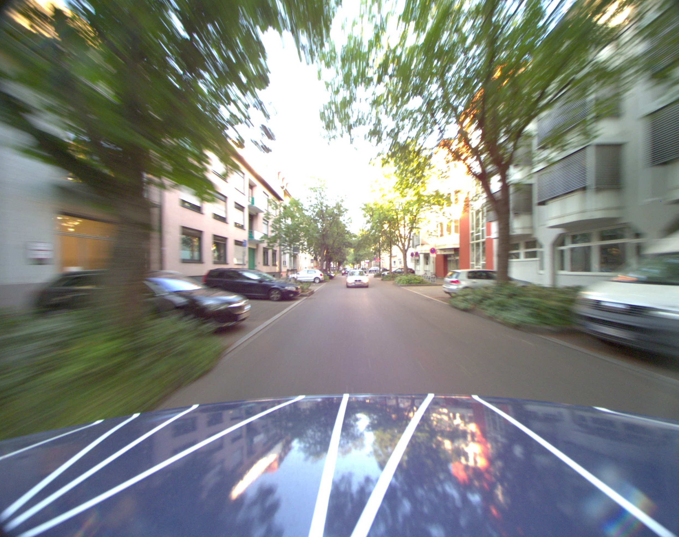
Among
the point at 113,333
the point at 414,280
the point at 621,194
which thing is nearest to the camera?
the point at 113,333

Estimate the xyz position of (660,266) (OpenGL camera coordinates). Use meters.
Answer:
(6.11, 0.04, -4.58)

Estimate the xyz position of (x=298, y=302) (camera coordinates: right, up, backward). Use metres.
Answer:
(-2.02, -1.69, -12.60)

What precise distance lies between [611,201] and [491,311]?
7644mm

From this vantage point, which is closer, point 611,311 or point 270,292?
point 611,311

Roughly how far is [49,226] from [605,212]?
1942 cm

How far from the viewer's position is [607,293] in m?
4.62

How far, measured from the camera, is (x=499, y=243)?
331 inches

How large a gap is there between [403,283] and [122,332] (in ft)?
64.8

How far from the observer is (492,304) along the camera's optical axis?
7985 mm

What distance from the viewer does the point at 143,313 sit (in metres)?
3.48

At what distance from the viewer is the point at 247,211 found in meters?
22.3

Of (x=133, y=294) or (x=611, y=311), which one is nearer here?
(x=133, y=294)

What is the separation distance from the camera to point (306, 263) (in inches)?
2195

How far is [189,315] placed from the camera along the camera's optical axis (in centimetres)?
546

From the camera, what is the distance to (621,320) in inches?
155

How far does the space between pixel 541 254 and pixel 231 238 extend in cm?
2060

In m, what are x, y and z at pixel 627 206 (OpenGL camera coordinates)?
(11.24, 2.40, -9.43)

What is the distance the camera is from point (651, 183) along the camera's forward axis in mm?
8670

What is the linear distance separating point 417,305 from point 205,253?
13.0 meters

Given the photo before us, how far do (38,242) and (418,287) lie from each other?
19.9 m

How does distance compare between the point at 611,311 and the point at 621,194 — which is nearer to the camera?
the point at 611,311

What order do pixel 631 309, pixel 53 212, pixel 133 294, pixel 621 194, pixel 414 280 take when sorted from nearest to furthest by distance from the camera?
pixel 133 294 < pixel 631 309 < pixel 53 212 < pixel 621 194 < pixel 414 280
